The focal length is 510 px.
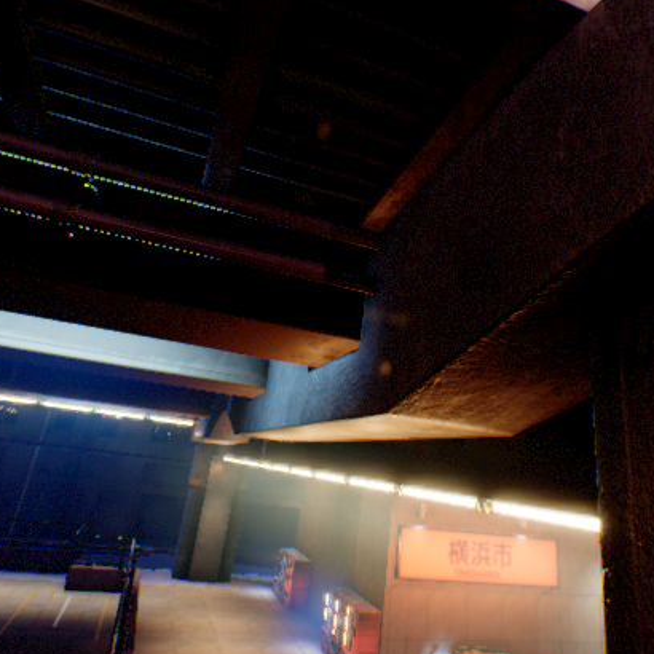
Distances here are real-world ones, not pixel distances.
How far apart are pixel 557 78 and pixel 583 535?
22569 millimetres

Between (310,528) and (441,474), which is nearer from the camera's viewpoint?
(441,474)

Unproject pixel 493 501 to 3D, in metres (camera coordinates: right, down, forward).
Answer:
(1.94, 1.98, 6.06)

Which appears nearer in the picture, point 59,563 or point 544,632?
point 544,632

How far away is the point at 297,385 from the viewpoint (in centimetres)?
816

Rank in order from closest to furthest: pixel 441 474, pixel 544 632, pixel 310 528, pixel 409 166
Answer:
pixel 409 166, pixel 441 474, pixel 544 632, pixel 310 528

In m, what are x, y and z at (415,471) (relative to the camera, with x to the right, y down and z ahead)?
(1.20, 1.88, 7.02)

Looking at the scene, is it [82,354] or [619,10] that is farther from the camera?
[82,354]

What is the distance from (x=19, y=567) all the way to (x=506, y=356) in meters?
30.9

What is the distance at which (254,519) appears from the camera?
146ft

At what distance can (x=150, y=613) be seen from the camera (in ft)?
74.7

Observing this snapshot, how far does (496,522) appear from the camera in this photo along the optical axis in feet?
66.2

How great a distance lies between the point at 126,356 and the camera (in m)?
10.2

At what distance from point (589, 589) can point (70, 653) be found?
18523 mm

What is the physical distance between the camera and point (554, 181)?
9.52ft

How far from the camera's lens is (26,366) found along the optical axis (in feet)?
64.6

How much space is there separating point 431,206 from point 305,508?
2689 centimetres

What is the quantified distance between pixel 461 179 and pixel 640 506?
260 cm

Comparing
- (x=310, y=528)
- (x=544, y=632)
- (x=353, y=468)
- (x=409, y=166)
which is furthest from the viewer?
(x=310, y=528)

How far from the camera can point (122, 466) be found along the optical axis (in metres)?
39.3

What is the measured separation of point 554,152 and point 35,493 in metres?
43.1

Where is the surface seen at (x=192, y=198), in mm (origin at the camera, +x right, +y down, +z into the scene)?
(-1360, -1326, 5171)

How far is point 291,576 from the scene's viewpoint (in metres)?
27.0
